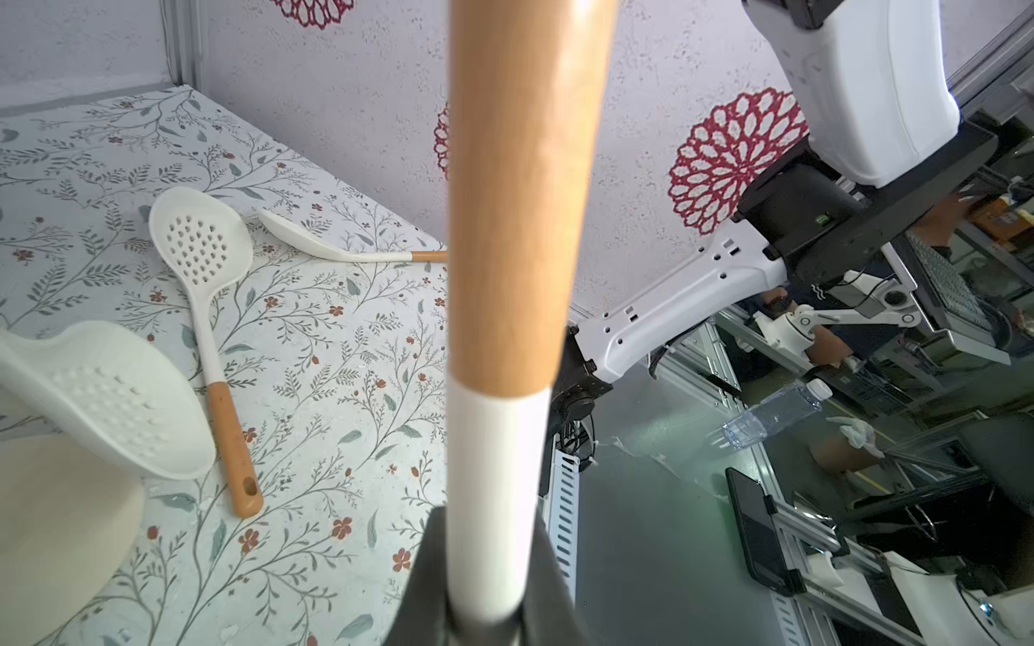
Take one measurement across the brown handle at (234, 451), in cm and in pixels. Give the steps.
True span ≈ 12.4 cm
Edge pixels: (216, 382), (251, 516)
Span in pixels = sqrt((251 - 216)^2 + (516 - 382)^2) = 138 px
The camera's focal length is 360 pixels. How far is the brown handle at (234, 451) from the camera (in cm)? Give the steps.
Depth = focal length * true span / span in pixels = 360 * 12.4 / 138 = 32.3 cm
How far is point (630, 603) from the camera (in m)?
0.42
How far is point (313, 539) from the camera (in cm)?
32.1
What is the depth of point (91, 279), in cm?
37.0
